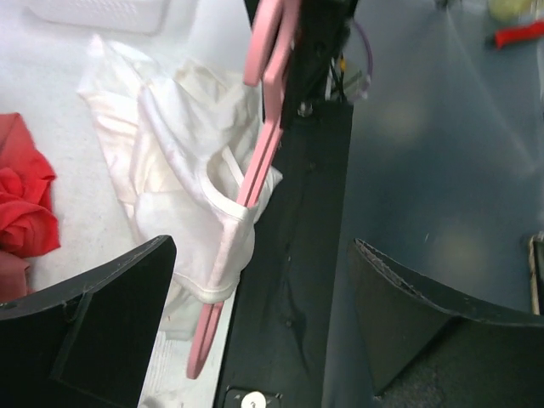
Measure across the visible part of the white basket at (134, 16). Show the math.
Real span ≈ 19.7 cm
Opposite edges: (40, 17), (162, 17)
Span in the image = 162 - 40 = 122 px
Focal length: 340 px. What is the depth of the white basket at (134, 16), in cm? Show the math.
Depth = focal length × real span / span in the image = 340 × 19.7 / 122 = 54.9 cm
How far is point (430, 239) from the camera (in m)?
0.522
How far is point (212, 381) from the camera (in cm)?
42.3
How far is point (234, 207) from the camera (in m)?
0.237
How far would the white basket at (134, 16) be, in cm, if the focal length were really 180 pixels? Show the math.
Depth = focal length × real span / span in the image = 180 × 19.7 / 122 = 29.1 cm
